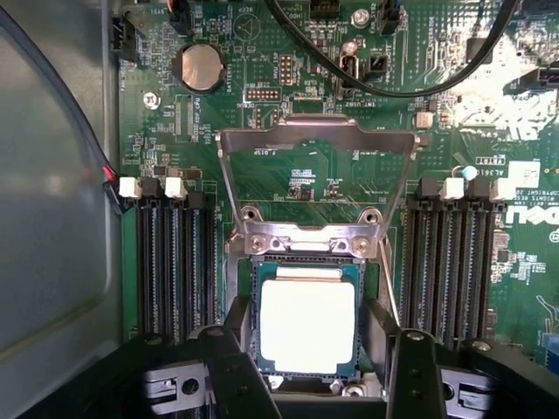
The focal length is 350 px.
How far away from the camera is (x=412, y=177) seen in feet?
0.513

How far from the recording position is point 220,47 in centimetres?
15.8

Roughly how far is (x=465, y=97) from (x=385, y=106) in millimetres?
36

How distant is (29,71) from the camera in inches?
4.45

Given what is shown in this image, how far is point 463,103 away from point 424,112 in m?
0.018

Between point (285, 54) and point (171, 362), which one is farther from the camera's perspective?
point (285, 54)

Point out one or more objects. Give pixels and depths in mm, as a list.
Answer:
- metal load plate [320,134]: 101 mm
- motherboard [263,51]: 157 mm
- socket [254,291]: 157 mm

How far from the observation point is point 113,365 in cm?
8.8

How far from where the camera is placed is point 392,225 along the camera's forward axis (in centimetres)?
15.9

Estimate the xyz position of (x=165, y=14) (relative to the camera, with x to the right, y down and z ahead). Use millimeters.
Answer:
(-53, -93, 158)

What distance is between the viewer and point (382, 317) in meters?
0.126

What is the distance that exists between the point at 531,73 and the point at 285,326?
14.9 centimetres

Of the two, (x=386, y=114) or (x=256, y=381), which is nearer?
(x=256, y=381)

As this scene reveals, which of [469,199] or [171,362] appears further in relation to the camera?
[469,199]

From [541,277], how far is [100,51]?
0.737ft

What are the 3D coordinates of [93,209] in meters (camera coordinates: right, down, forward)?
(-0.082, -0.002, 0.150)

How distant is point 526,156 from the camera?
0.500 ft

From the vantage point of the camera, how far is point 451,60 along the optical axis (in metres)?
0.151
